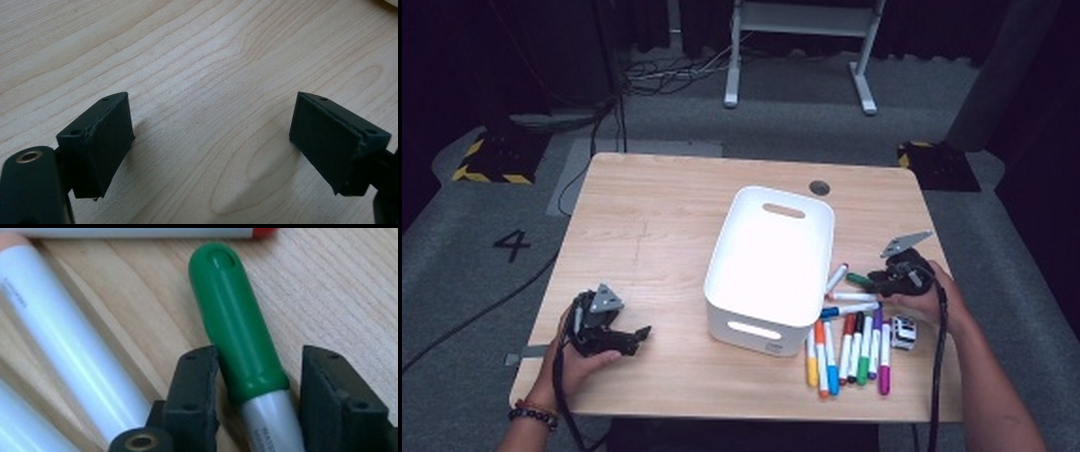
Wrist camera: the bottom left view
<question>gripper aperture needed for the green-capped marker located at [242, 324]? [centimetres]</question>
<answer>About 1.4 centimetres across.</answer>
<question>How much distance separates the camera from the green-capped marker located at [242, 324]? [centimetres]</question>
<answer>That's 9.0 centimetres.</answer>
